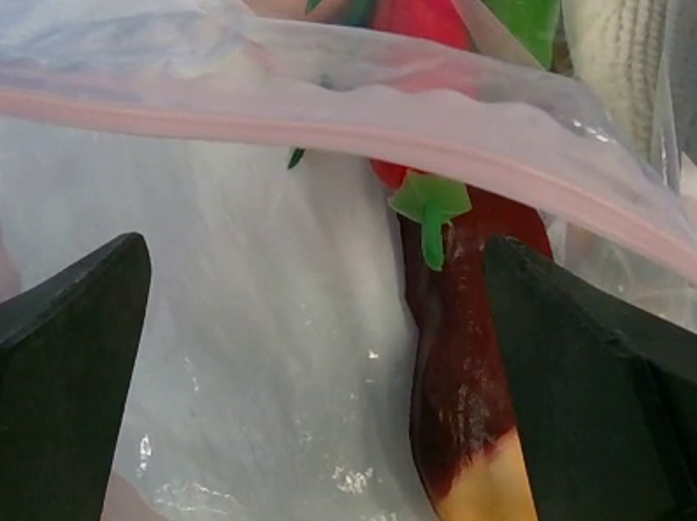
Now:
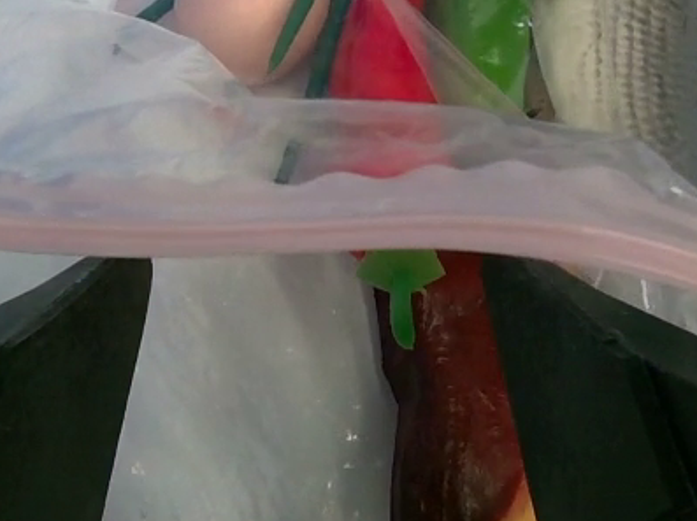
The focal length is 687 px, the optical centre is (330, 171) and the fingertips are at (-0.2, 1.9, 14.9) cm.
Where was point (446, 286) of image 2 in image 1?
[470, 223]
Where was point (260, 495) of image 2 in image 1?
[291, 399]
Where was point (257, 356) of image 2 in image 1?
[290, 277]
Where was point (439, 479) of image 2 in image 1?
[457, 391]
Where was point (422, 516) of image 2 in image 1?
[439, 423]
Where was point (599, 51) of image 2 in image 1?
[621, 18]
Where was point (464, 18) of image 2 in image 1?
out of view
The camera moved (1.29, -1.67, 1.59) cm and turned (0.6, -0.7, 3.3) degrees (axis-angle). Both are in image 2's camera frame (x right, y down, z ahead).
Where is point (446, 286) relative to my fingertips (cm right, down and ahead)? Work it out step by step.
Match in image 1: (470, 223)
Lens distortion: small
With the camera's turn undone = (470, 223) rotated by (-0.6, 0.7, -3.3) degrees = (482, 222)
Parallax in y = 222 − 286 = -64 px
Pixels from centre = 222 − 171 = 51 px
Depth = (focal length × move down − pixels from centre × move ahead) ÷ parallax = (687 × (-1.67) − 51 × 1.59) ÷ (-64) = (-1147.29 − 81.09) ÷ (-64) = -1228.38 ÷ (-64) = 19.2 cm
Right of the camera = (x − centre x) × depth ÷ focal length = (446 − 330) × 19.2 ÷ 687 = 3.2 cm
Down from the camera = (y − centre y) × depth ÷ focal length = (286 − 171) × 19.2 ÷ 687 = 3.2 cm
From the fingertips = (right, down, depth) − fingertips = (3.2, 3.2, 19.2) − (-0.2, 1.9, 14.9) = (3.4, 1.3, 4.3) cm
If I closed now, would that point be between the fingertips? no
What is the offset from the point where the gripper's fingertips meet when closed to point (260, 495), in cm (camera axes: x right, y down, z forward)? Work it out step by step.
Match in image 1: (291, 399)
Lens distortion: small
With the camera's turn undone = (291, 399) rotated by (-0.6, 0.7, -3.3) degrees = (313, 409)
Parallax in y = 409 − 495 = -86 px
Pixels from centre = 409 − 171 = 238 px
Depth = (focal length × move down − pixels from centre × move ahead) ÷ parallax = (687 × (-1.67) − 238 × 1.59) ÷ (-86) = (-1147.29 − 378.42) ÷ (-86) = -1525.71 ÷ (-86) = 17.7 cm
Right of the camera = (x − centre x) × depth ÷ focal length = (260 − 330) × 17.7 ÷ 687 = -1.8 cm
Down from the camera = (y − centre y) × depth ÷ focal length = (495 − 171) × 17.7 ÷ 687 = 8.3 cm
From the fingertips = (right, down, depth) − fingertips = (-1.8, 8.3, 17.7) − (-0.2, 1.9, 14.9) = (-1.6, 6.4, 2.8) cm
If I closed now, would that point be between the fingertips? no
